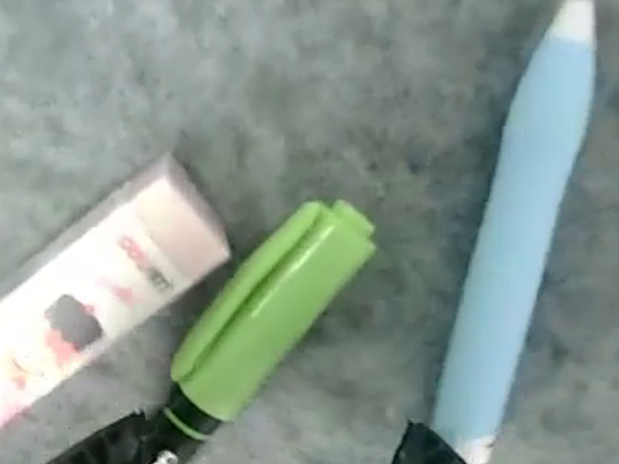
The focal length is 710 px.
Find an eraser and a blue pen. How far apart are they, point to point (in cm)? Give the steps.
Eraser: at (62, 329), depth ≈ 11.7 cm
Blue pen: at (512, 235), depth ≈ 11.4 cm
Offset across the image ≈ 7.4 cm
Depth offset = 11.7 - 11.4 = 0.3 cm
Distance = sqrt(offset across the image^2 + depth offset^2) = sqrt(7.4^2 + 0.3^2) = 7.4 cm
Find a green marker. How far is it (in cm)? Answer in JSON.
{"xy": [267, 311], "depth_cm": 11.6}
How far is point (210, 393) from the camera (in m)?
0.122
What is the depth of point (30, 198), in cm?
12.2
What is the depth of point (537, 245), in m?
0.114
